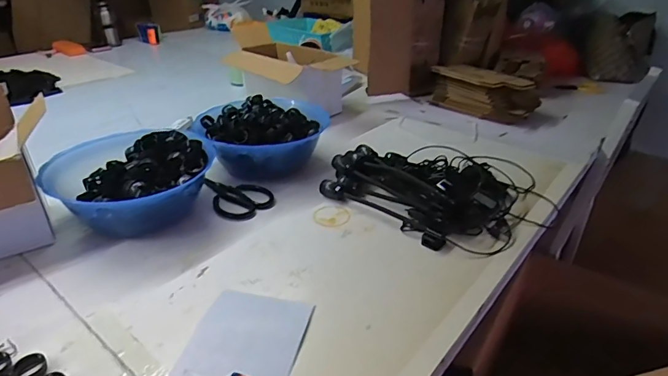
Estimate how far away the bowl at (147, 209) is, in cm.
66.9
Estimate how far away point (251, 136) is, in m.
0.77
